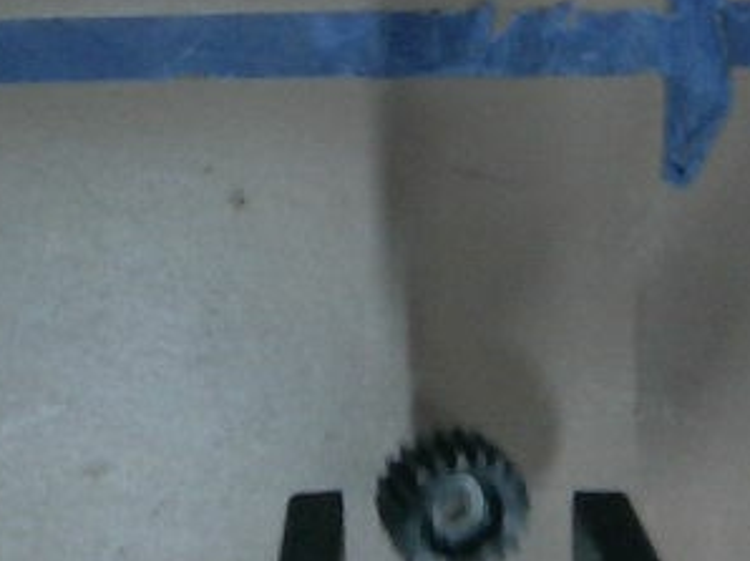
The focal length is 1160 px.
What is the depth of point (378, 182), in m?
0.179
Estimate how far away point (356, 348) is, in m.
0.184
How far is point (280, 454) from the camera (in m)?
0.188
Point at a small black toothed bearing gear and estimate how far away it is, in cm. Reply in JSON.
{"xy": [451, 496], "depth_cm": 18.1}
